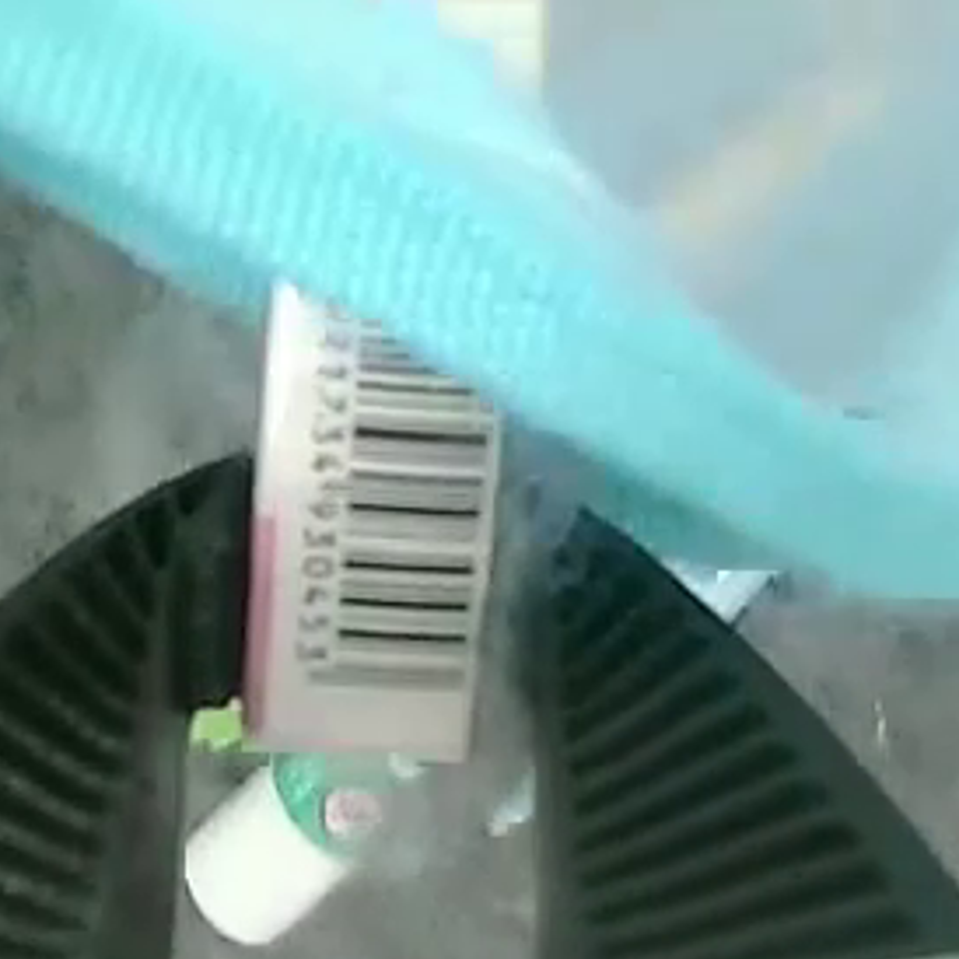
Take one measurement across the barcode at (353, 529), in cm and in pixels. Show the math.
Physical size ≈ 1.6 cm
Endpoints: (264, 526), (492, 535)
Apparent size = √((492 - 264)² + (535 - 526)²) = 228 px
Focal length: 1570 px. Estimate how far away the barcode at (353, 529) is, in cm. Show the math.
Depth = focal length · physical size / apparent size = 1570 · 1.6 / 228 = 11.0 cm
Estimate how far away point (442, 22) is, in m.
0.102
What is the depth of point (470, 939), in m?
0.248
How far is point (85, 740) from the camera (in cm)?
9.5
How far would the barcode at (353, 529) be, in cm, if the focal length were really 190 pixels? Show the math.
Depth = focal length · physical size / apparent size = 190 · 1.6 / 228 = 1.3 cm
